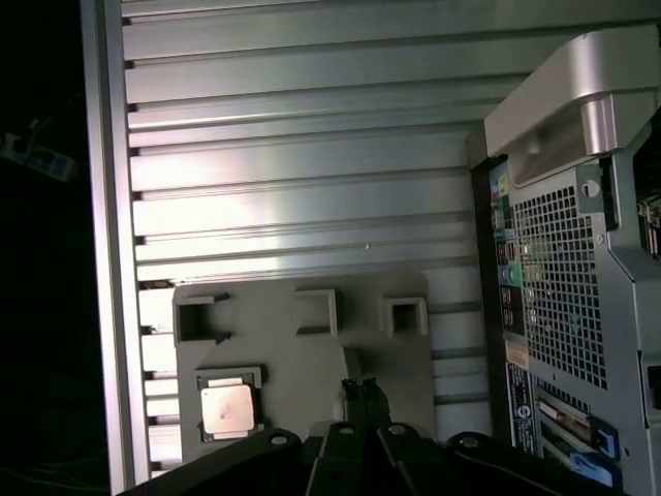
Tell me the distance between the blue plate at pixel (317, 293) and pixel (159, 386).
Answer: I can't find the blue plate in this picture.
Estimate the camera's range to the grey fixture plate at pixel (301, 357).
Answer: About 13.8in
